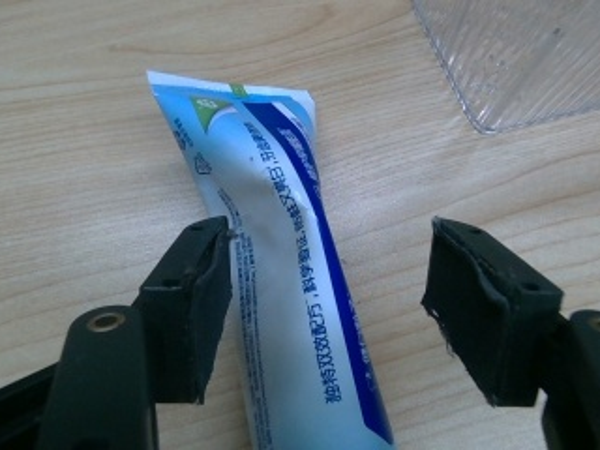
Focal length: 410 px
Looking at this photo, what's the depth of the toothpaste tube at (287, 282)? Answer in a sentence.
The scene depth at the toothpaste tube at (287, 282) is 101 mm.
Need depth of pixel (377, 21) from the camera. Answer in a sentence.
Pixel (377, 21) has a depth from the camera of 181 mm.
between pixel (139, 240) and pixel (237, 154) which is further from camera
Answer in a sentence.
In this photo, of pixel (139, 240) and pixel (237, 154), the more distant one is pixel (139, 240).
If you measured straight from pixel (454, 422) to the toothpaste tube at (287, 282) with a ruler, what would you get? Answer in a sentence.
The actual distance between pixel (454, 422) and the toothpaste tube at (287, 282) is close to 73 mm.
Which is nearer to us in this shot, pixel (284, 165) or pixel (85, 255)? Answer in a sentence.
In the depth comparison of pixel (284, 165) and pixel (85, 255), the closer one is pixel (284, 165).
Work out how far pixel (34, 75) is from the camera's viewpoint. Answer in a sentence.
Along the camera's viewing axis, pixel (34, 75) is 167 mm out.
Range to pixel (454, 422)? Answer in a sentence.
The camera is separated from pixel (454, 422) by 125 mm.
